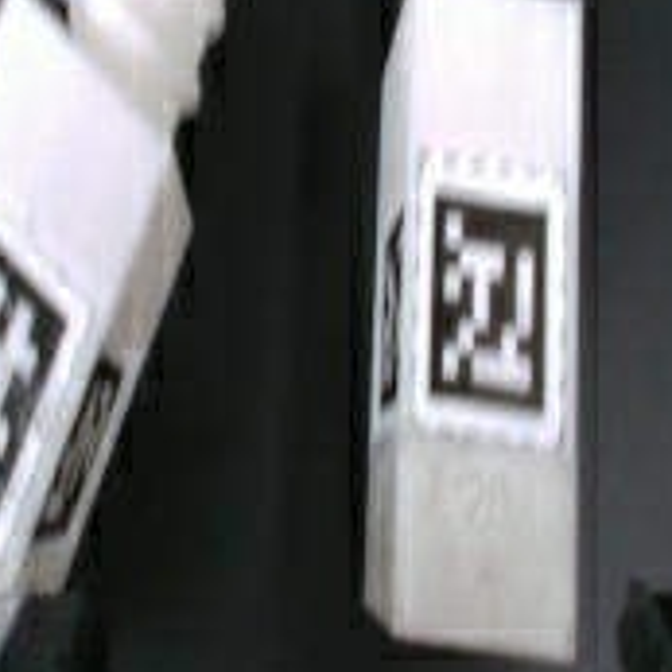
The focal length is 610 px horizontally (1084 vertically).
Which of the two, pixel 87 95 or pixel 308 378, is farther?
pixel 308 378

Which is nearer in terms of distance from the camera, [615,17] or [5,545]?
[5,545]

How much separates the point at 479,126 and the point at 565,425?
32 mm

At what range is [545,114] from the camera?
107 millimetres

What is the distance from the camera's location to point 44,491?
0.09 metres

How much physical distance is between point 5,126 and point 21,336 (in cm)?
1.9

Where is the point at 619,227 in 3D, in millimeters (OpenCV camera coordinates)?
(64, -14, 139)

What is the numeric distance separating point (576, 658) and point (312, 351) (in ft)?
0.22

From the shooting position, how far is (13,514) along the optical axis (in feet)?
0.31

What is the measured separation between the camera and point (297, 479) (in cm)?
12.8

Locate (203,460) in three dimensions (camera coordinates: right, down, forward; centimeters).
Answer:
(-2.7, 1.4, 12.6)

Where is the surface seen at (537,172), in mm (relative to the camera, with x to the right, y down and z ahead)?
(35, -16, 106)

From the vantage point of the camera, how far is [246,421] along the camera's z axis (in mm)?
127

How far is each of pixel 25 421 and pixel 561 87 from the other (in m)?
0.09

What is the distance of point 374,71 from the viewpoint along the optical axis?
0.443 feet

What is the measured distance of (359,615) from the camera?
12.7 cm

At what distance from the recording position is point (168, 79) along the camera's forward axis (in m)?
0.11

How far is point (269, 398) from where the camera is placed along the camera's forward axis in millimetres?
128

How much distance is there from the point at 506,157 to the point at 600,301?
0.04 metres

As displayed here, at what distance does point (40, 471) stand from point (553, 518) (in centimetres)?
8.1

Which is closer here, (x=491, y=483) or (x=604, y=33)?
(x=491, y=483)
